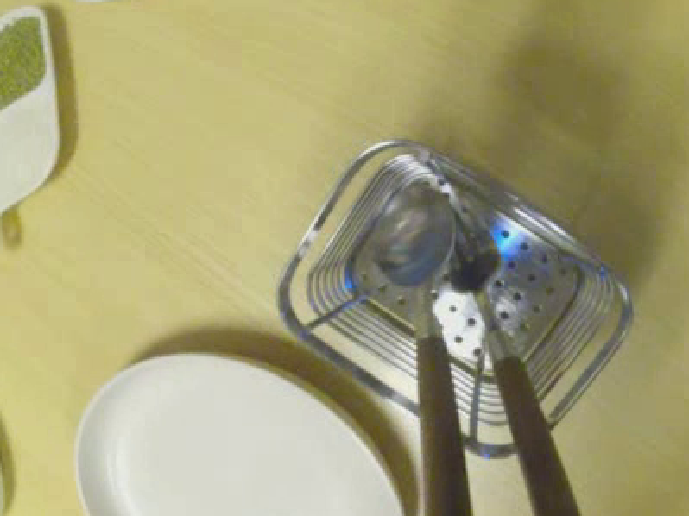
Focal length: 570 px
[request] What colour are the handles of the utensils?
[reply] The handles are dark brown.
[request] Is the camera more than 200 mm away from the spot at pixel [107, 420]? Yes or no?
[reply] yes
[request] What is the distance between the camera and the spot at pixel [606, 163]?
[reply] Roughly 236 mm from the viewpoint.
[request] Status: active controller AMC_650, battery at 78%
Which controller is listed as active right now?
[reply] AMC_650
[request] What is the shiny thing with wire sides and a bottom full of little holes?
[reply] A metal wire basket
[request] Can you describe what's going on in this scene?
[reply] A shiny wire basket holding two dark-handled utensils sits on a pale yellowish surface. A white oval dish is near the bottom, and part of another white dish with something green in it shows at the upper left. Parts of a few other pale items peek in at the edges.
